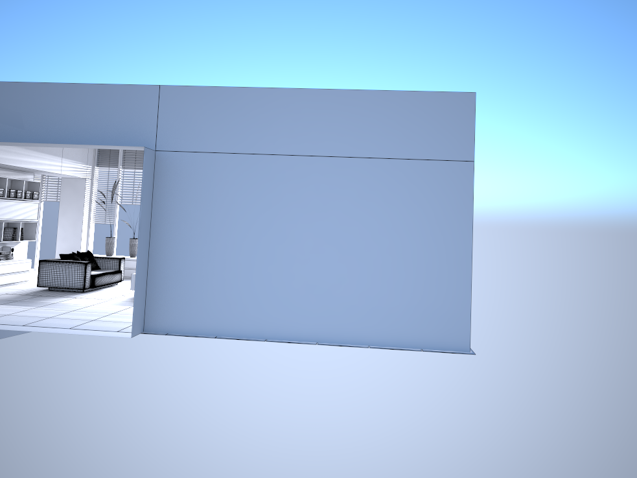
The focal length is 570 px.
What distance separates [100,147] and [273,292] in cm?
277

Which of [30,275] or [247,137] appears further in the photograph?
[30,275]

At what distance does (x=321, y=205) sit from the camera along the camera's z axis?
271 inches

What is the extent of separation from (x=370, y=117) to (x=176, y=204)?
2607mm

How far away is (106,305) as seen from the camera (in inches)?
355

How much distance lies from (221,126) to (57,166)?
21.7 feet

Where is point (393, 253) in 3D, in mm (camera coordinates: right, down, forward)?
(891, 174, 6831)

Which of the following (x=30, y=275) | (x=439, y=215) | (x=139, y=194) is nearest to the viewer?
(x=439, y=215)

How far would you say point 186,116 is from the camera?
23.0 feet

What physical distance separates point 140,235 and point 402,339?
3.32 metres

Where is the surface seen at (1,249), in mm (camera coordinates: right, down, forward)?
(-6269, 203, 11360)

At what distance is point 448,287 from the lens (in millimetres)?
6787

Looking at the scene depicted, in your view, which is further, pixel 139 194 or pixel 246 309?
pixel 139 194

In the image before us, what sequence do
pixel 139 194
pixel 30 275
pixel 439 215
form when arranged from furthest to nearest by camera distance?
pixel 139 194 → pixel 30 275 → pixel 439 215

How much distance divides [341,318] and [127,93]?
12.7 feet

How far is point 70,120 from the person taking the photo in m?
7.13

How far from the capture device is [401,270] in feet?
22.4

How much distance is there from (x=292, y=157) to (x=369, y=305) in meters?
2.00

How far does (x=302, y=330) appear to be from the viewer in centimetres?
694

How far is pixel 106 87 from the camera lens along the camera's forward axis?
23.2 feet

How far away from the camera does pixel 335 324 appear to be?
690 centimetres

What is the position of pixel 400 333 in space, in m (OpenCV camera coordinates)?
(0.96, 1.10, 6.85)
